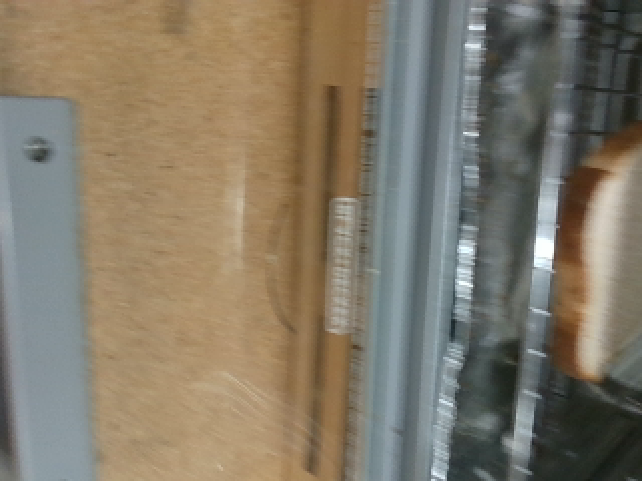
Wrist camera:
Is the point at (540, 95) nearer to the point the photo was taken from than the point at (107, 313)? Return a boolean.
false
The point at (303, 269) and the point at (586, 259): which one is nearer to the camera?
point at (586, 259)
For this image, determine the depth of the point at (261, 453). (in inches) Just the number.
13.6
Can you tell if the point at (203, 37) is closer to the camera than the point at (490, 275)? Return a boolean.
true
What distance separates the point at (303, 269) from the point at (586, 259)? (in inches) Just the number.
5.8
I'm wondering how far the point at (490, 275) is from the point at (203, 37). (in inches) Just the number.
8.3
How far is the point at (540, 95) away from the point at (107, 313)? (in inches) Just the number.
10.1
